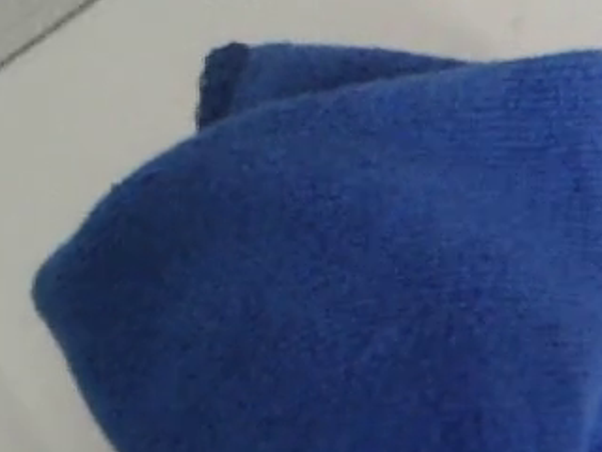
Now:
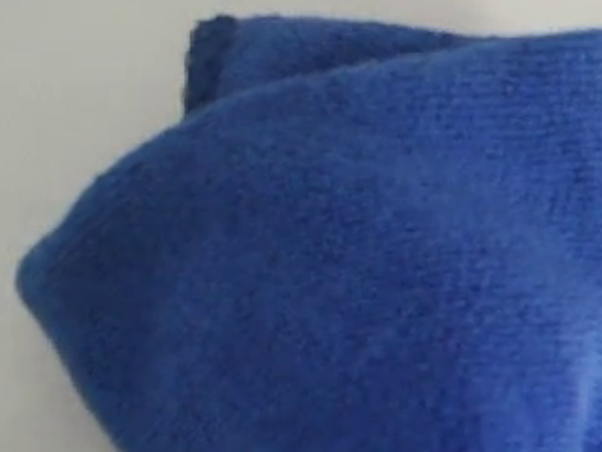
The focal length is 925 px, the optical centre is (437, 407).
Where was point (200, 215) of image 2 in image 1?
moved
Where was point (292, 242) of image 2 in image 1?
moved
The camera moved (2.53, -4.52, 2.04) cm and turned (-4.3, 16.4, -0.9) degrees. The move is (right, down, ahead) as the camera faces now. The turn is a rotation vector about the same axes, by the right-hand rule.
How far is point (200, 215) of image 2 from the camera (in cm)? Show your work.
In image 1: it moved, so can't triangulate
Estimated depth ≈ 10.3 cm
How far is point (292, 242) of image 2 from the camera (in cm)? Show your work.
In image 1: it moved, so can't triangulate
Estimated depth ≈ 9.9 cm
